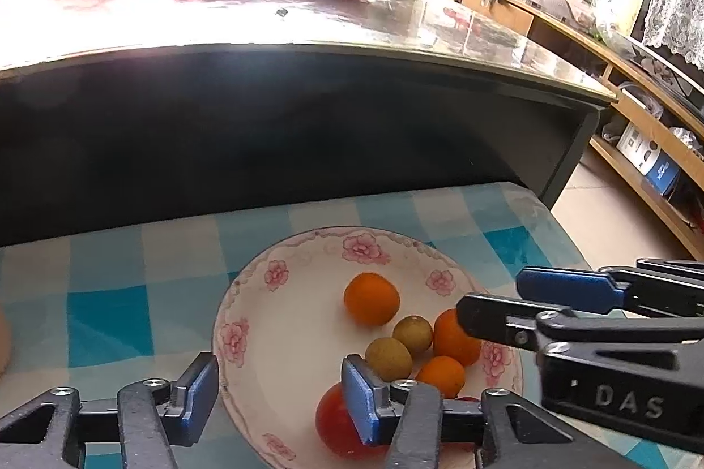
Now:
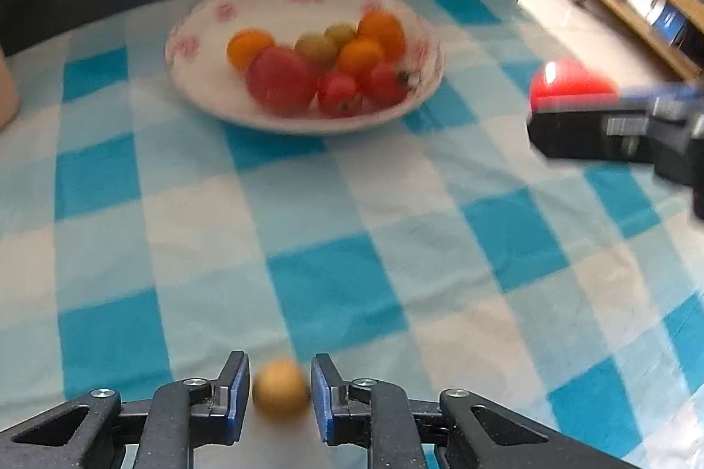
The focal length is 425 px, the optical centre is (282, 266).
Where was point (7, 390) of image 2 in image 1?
out of view
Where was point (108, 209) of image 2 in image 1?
out of view
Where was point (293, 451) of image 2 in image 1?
out of view
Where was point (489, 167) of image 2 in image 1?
out of view
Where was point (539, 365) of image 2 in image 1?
out of view
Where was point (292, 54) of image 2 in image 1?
hidden
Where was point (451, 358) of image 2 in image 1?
out of view
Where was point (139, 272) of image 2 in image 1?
out of view
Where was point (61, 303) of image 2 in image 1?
out of view
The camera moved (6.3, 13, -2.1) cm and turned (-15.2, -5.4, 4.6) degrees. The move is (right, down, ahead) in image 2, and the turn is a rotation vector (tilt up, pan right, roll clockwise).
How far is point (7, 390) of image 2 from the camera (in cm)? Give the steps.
Same point in image 1: out of view, so can't triangulate
Depth ≈ 17.6 cm
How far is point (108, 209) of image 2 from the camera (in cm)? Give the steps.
Same point in image 1: out of view, so can't triangulate
Depth ≈ 22.7 cm
